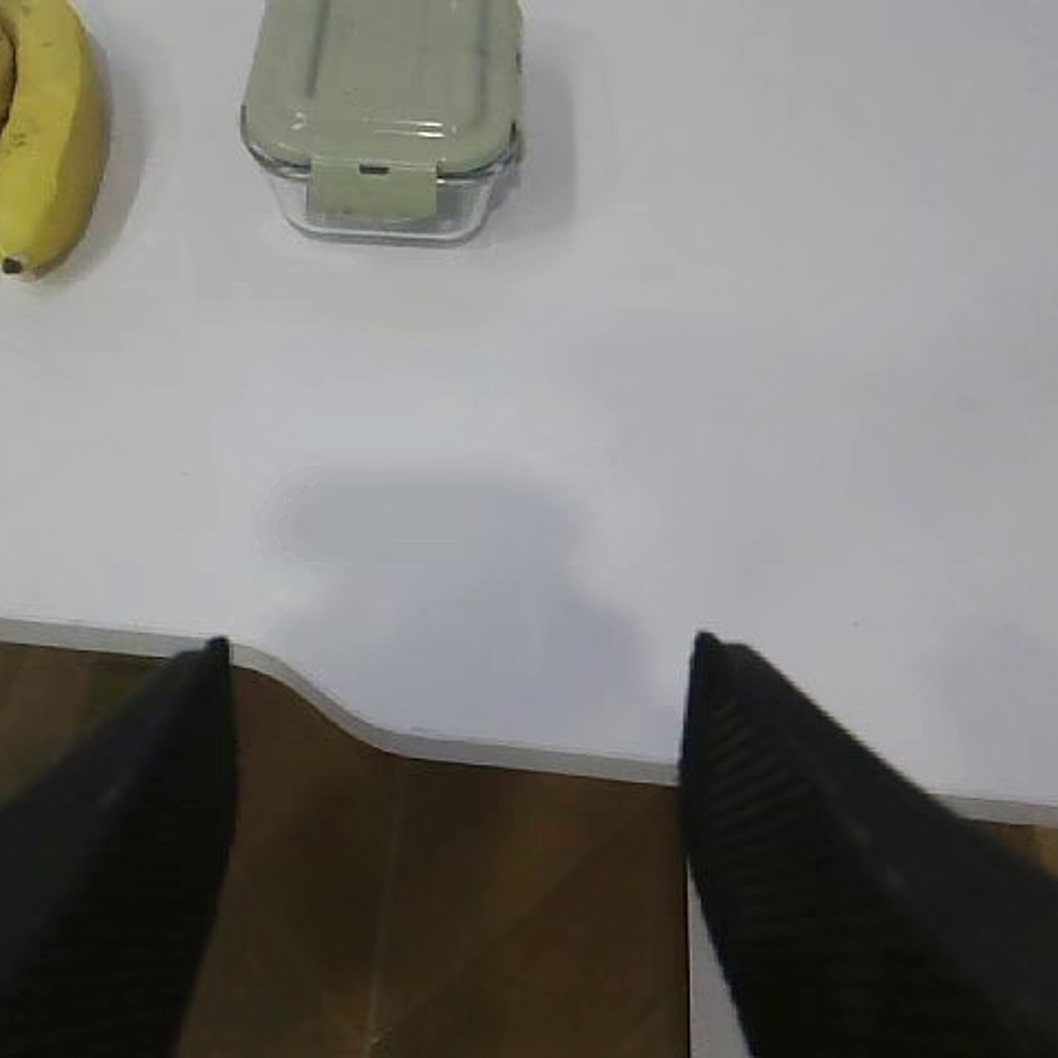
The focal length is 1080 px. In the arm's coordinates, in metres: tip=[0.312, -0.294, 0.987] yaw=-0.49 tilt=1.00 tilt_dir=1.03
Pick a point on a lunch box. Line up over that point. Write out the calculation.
Lunch box: pixel (386, 111)
Going straight down, the gripper lands at: (388, 991)
Gap right in the picture ≈ -0.009 m
Gap up in the picture ≈ 0.278 m
Picture right, in the arm's axes = (cos(yaw), sin(yaw)) = (cos(-0.49), sin(-0.49)) = (0.882, -0.471)
Picture up, in the arm's axes = (-sin(yaw), cos(yaw)) = (0.471, 0.882)
Move = gap right × picture right + gap up × picture up = -0.009 × (0.882, -0.471) + 0.278 × (0.471, 0.882) = (0.123, 0.249) m
Goal = tip + move = (0.312, -0.294) + (0.123, 0.249) = (0.435, -0.045) m
Distance to move = √(0.123² + 0.249²) = 0.278 m
Lined up already (within 0.02 m)? 0.278 ≥ 0.02, so no
